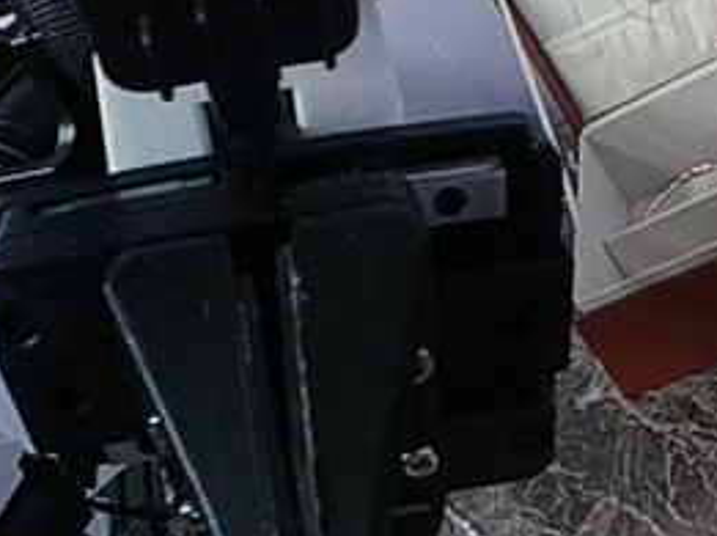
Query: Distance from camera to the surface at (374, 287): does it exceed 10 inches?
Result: No.
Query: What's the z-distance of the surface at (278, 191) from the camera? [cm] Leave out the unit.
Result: 14.9
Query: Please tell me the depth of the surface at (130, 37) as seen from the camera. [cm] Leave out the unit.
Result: 11.8
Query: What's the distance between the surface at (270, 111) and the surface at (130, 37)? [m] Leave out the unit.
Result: 0.041
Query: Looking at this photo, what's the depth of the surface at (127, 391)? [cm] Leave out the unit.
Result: 16.3
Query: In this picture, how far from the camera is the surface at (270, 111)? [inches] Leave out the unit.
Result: 6.1
